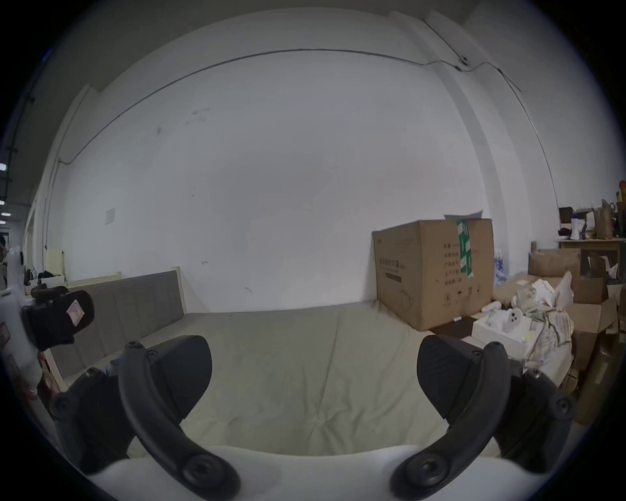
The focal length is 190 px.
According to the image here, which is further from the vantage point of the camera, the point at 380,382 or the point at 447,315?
the point at 447,315

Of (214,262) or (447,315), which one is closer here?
(447,315)

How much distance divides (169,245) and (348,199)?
147.5cm

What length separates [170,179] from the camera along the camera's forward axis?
1.232 metres

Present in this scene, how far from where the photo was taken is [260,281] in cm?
126.8

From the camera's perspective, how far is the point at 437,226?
0.684 meters

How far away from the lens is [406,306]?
2.731 ft

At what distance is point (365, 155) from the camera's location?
4.259ft

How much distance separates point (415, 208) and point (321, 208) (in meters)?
0.756

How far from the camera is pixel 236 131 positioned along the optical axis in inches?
49.55

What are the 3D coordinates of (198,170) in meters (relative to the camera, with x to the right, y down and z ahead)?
(-0.945, -0.662, 1.245)

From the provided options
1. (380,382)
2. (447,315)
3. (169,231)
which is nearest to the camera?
(380,382)

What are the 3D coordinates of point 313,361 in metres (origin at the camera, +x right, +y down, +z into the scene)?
(0.001, 0.401, 0.594)

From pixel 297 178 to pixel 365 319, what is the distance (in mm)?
1044

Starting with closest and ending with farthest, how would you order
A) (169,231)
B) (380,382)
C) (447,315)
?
1. (380,382)
2. (447,315)
3. (169,231)

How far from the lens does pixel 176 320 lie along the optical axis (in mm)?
1065

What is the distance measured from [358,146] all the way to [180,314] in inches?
75.19

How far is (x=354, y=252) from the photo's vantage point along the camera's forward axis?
4.253 feet

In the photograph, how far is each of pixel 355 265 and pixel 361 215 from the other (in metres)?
0.364

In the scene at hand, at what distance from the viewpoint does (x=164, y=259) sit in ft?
4.041

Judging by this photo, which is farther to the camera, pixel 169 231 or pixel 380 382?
pixel 169 231

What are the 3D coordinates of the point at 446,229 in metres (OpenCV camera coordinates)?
(0.594, -0.097, 0.684)

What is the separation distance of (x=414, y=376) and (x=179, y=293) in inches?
60.79
